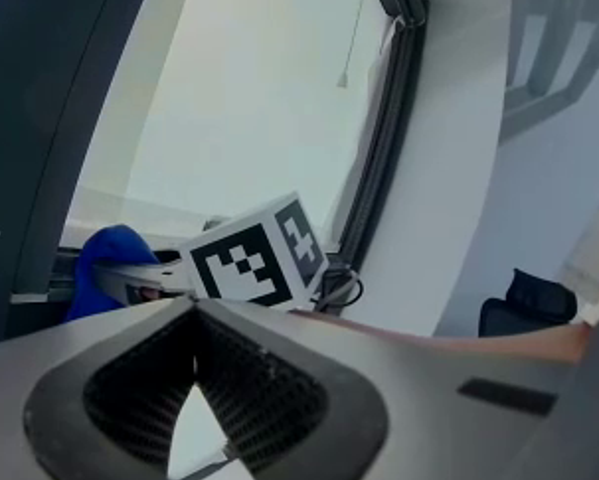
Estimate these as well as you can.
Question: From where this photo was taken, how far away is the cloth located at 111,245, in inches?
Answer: The cloth located at 111,245 sits about 9.2in away.

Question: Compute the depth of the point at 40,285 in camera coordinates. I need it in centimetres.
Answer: It's roughly 19.2cm from the lens.

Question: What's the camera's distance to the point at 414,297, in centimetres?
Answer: Roughly 87.2cm.

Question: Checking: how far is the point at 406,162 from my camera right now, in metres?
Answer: Roughly 0.884m.

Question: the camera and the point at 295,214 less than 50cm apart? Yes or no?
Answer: yes

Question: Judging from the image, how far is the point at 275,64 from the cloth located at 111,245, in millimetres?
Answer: Straight line: 391mm.

